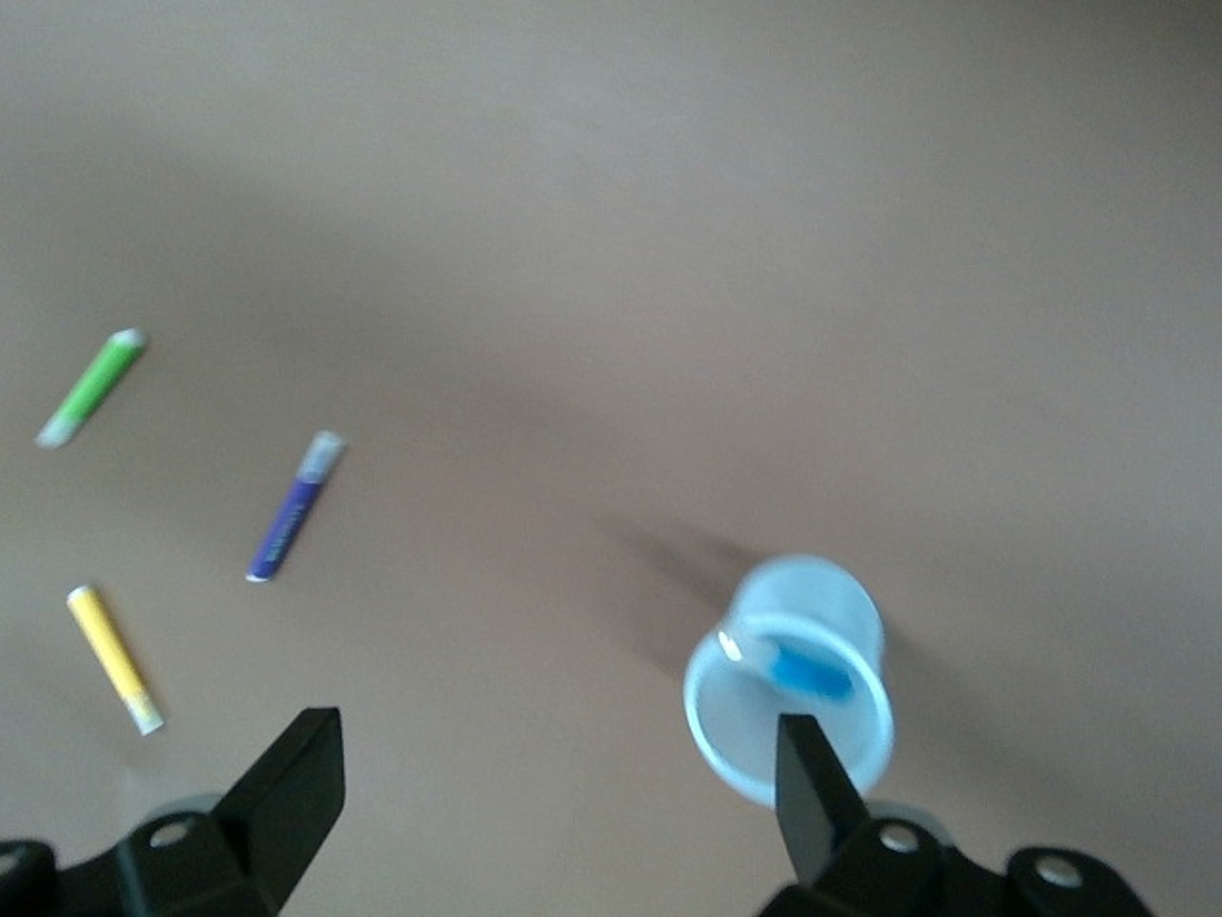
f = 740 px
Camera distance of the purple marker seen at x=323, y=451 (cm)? 49.6 centimeters
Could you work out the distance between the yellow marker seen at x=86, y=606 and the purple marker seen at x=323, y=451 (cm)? 29.0 centimeters
